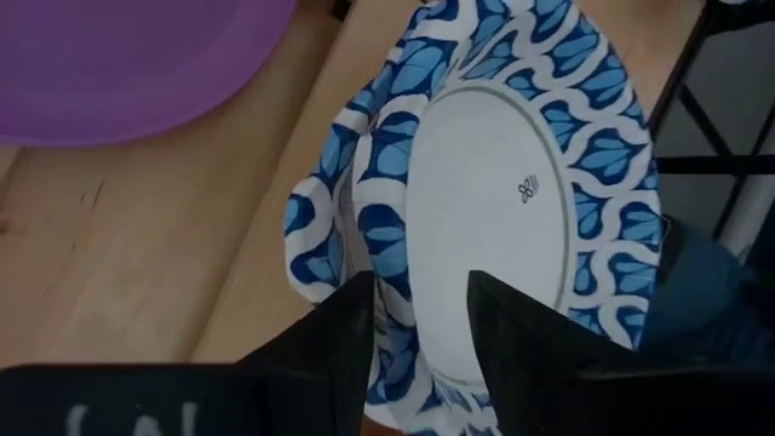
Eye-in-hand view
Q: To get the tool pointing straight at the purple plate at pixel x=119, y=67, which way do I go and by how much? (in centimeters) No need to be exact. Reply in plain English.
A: The move is 13 centimeters left and 6 centimeters up.
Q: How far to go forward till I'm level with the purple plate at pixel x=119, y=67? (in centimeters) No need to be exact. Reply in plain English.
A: It's 8 centimeters.
